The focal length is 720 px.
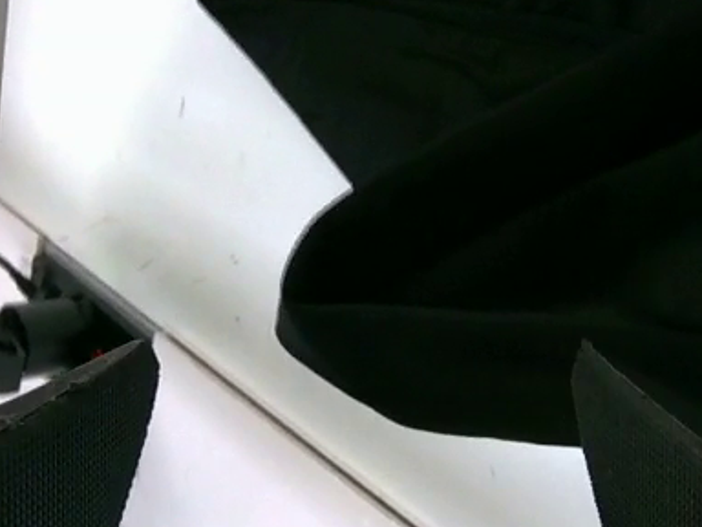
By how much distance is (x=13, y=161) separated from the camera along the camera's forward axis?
2.372 ft

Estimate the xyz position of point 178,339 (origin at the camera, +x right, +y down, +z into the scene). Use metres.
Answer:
(-0.130, 0.057, 0.548)

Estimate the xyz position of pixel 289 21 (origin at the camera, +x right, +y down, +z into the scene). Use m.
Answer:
(-0.036, -0.143, 0.425)

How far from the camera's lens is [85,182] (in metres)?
0.627

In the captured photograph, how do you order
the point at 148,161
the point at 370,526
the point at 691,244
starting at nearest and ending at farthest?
1. the point at 691,244
2. the point at 370,526
3. the point at 148,161

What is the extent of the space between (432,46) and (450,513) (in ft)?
0.805

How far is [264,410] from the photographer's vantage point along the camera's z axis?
48.4cm

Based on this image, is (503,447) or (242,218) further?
(242,218)

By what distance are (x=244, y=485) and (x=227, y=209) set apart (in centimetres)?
19.0

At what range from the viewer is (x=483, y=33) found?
0.343 meters

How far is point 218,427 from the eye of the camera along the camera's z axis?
0.512m

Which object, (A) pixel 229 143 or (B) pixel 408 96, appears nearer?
(B) pixel 408 96

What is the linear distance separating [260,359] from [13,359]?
201mm

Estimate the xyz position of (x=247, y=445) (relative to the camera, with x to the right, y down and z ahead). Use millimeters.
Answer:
(-70, 124, 492)

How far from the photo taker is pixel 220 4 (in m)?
0.450

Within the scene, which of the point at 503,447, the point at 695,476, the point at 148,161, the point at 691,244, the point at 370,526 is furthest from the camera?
the point at 148,161

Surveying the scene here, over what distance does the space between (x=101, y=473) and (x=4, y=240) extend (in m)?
0.687

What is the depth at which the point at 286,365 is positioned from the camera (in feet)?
1.527

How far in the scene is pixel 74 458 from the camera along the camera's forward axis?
0.371 feet

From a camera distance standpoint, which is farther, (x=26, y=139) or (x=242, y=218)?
(x=26, y=139)

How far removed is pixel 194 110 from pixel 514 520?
0.342 metres

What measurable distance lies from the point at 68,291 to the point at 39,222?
0.313 feet

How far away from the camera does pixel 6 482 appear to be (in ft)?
0.311
